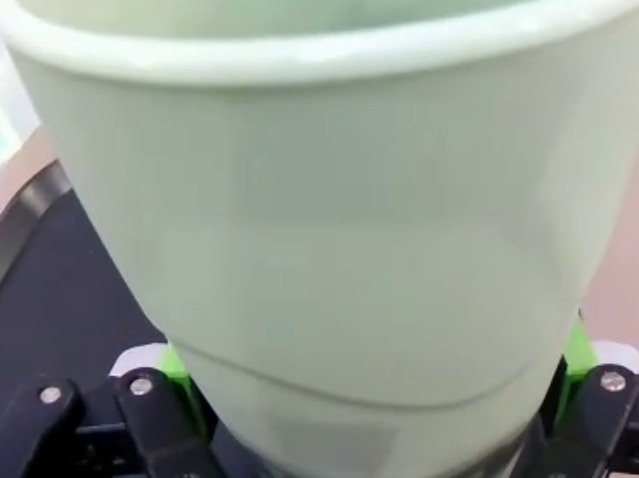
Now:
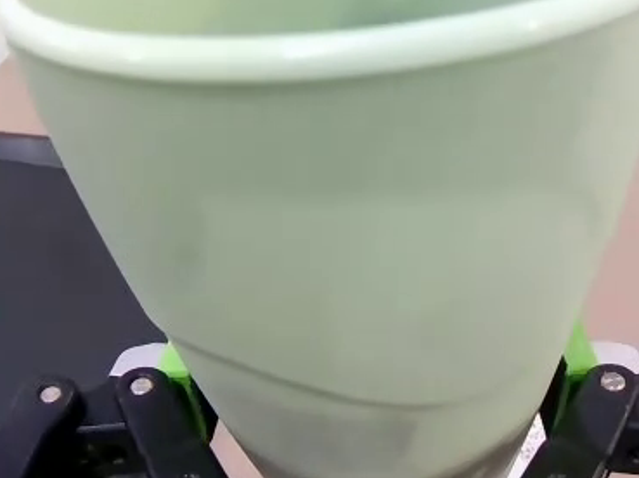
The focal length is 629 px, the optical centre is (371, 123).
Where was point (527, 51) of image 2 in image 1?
on the gripper
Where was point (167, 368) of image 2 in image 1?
on the gripper
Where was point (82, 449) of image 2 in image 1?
on the gripper
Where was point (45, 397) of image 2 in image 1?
on the gripper
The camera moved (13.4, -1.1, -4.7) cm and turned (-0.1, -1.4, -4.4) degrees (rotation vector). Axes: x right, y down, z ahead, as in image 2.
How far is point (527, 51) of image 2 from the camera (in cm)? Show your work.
In image 1: it moves with the camera, so can't triangulate
Depth by eye ≈ 4.8 cm
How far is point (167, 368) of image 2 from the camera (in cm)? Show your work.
In image 1: it moves with the camera, so can't triangulate
Depth by eye ≈ 10.4 cm
